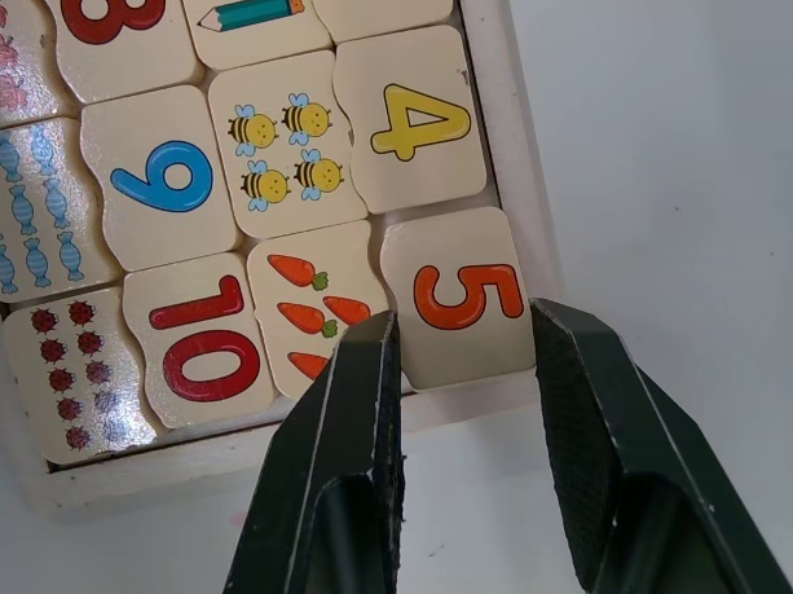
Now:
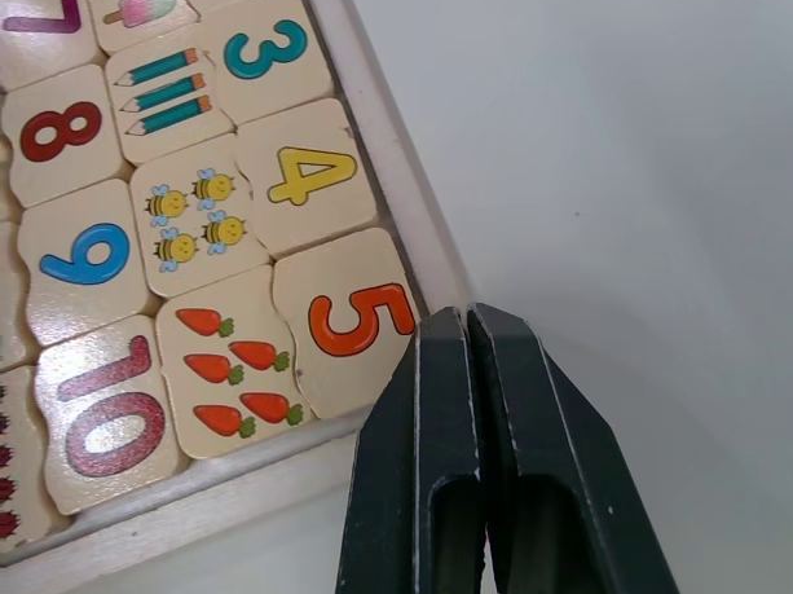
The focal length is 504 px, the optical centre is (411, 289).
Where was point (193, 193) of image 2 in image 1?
[283, 122]
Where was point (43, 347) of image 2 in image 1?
[127, 271]
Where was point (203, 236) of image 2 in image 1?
[296, 176]
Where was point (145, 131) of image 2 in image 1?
[222, 26]
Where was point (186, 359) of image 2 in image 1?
[280, 306]
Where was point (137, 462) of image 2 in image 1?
[234, 394]
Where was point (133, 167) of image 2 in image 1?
[208, 72]
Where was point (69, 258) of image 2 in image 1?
[144, 176]
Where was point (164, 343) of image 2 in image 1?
[256, 287]
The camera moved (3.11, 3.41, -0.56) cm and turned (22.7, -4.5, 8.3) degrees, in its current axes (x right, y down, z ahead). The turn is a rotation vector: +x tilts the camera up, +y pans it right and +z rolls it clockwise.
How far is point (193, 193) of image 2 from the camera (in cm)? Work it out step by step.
Match in image 1: (283, 122)
Lens distortion: small
Corrected for the turn = (283, 122) rotated by (-22.7, 4.5, -8.3) degrees = (322, 344)
Shift in y = 344 − 193 = 151 px
Pixels from centre = 344 − 289 = 55 px
Depth = (focal length × move down − pixels from centre × move ahead) / shift = (504 × 3.41 − 55 × (-0.56)) / 151 = (1718.64 − (-30.8)) / 151 = 1749.44 / 151 = 11.6 cm
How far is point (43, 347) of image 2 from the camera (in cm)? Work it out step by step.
Match in image 1: (127, 271)
Lens distortion: small
Corrected for the turn = (127, 271) rotated by (-22.7, 4.5, -8.3) degrees = (172, 517)
Shift in y = 517 − 347 = 170 px
Pixels from centre = 517 − 289 = 228 px
Depth = (focal length × move down − pixels from centre × move ahead) / shift = (504 × 3.41 − 228 × (-0.56)) / 170 = (1718.64 − (-127.68)) / 170 = 1846.32 / 170 = 10.9 cm
